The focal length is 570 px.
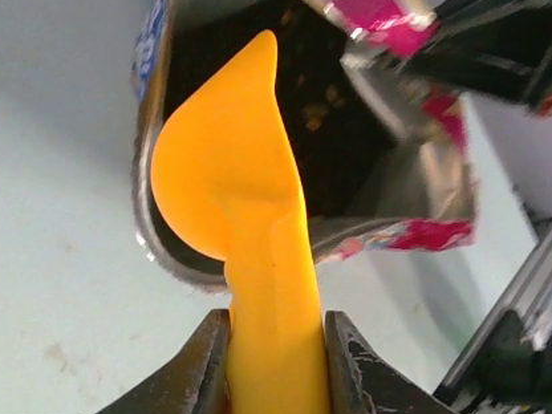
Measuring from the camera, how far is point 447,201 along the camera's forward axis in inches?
11.08

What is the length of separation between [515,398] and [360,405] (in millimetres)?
585

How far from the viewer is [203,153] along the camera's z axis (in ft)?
0.569

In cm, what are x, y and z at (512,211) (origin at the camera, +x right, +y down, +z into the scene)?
(32.2, 0.7, 76.7)

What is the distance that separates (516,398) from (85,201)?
47.7 cm

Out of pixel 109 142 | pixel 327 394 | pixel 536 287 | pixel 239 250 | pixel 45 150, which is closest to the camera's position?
pixel 327 394

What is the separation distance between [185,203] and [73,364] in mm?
255

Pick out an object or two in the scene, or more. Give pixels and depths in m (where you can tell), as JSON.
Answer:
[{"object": "pet food", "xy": [329, 98]}, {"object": "orange scoop", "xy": [236, 178], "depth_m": 0.164}]

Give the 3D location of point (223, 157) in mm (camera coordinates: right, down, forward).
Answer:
(-15, -14, 170)

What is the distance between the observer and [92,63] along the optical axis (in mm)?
436

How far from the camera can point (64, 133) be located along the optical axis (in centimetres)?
40.9

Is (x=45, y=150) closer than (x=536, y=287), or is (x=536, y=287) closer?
(x=45, y=150)

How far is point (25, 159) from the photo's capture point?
0.388m

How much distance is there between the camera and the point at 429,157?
0.984 feet

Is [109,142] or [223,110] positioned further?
[109,142]

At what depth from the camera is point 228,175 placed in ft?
0.543

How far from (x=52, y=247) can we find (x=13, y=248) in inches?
0.96

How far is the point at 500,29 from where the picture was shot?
28.2cm
